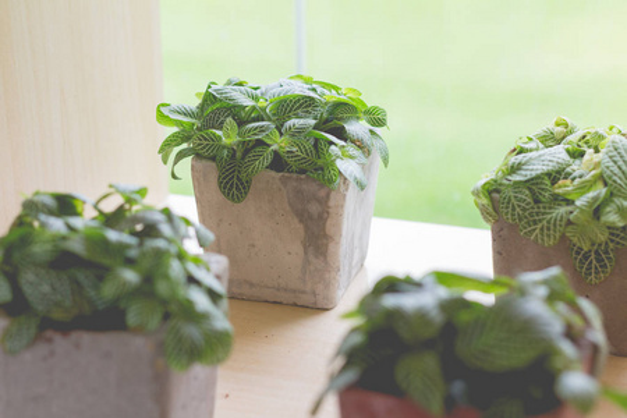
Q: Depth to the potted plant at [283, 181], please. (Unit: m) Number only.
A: 0.686
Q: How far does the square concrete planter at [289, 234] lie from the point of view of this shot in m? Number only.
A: 0.701
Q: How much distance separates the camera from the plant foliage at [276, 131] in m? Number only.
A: 0.685
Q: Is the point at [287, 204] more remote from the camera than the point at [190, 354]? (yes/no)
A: yes
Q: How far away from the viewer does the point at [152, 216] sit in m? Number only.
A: 0.548
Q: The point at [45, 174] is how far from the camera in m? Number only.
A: 0.761
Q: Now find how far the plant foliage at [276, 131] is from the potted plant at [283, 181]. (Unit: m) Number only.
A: 0.030
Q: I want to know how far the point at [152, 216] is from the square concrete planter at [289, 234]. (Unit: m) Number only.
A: 0.165
